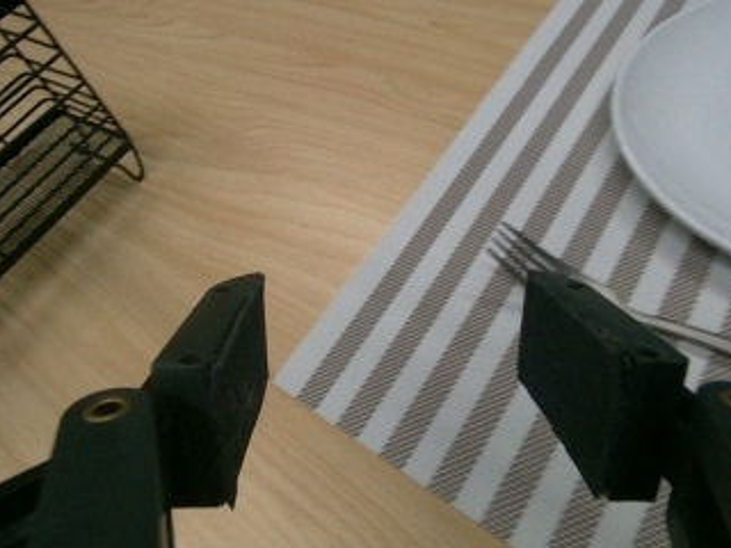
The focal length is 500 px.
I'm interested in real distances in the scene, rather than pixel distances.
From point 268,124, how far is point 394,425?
210 mm

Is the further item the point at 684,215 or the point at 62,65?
the point at 62,65

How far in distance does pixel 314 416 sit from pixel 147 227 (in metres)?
0.161

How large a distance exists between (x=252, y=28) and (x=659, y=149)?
0.301 m

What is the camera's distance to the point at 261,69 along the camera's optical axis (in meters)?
0.353

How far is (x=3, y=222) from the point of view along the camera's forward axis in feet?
1.043

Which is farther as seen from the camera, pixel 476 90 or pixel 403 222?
pixel 476 90

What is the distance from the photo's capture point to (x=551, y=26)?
12.59 inches

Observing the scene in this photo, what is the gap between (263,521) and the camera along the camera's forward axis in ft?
0.647

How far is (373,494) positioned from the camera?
0.195 meters

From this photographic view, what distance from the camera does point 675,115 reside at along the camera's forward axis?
0.255 m

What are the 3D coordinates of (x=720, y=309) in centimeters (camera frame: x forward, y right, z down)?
(20.8, 14.7, 1.5)

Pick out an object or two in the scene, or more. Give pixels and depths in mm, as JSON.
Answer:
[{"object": "silver fork", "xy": [720, 343], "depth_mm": 200}]

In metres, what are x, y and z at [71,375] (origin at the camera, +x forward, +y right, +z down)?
(0.249, -0.150, 0.052)

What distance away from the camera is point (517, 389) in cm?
20.6

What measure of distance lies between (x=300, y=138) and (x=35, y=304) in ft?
0.600

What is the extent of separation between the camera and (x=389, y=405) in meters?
0.213

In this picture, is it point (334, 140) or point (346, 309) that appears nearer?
point (346, 309)
